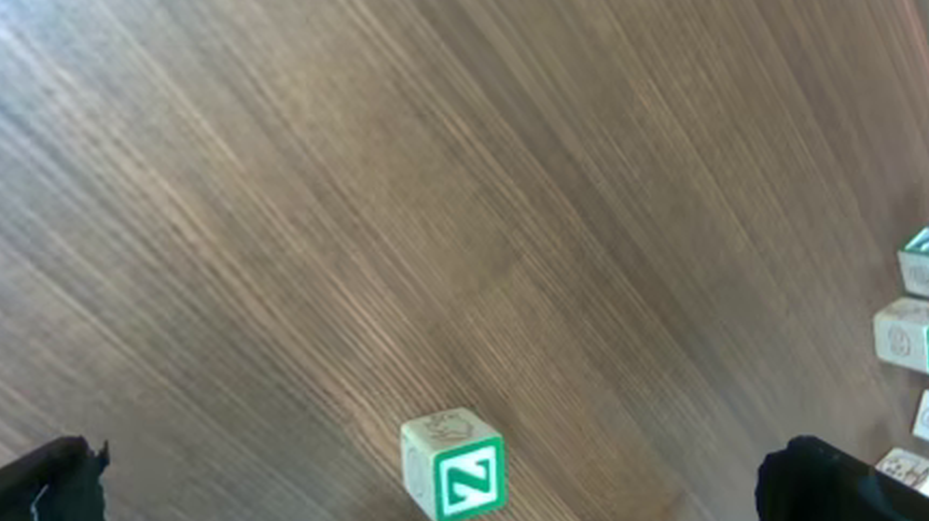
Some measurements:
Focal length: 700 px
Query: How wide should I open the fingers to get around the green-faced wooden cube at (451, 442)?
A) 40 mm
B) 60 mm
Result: A
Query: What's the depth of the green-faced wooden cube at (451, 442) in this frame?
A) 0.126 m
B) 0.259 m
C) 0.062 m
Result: B
